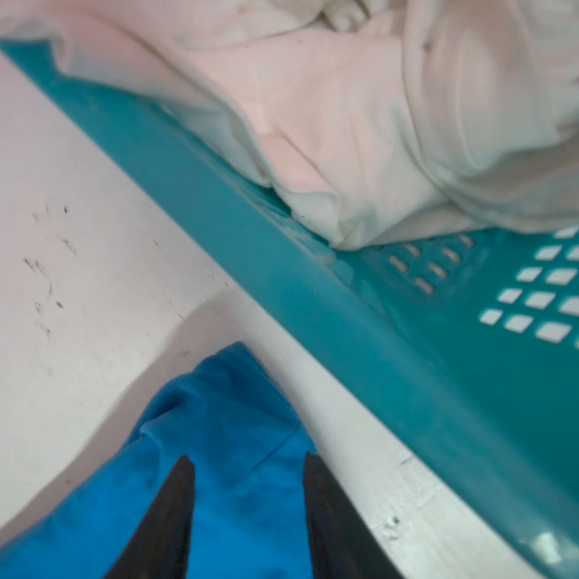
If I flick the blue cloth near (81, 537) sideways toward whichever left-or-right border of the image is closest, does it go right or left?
Left

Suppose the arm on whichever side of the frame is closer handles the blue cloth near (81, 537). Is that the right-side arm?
No

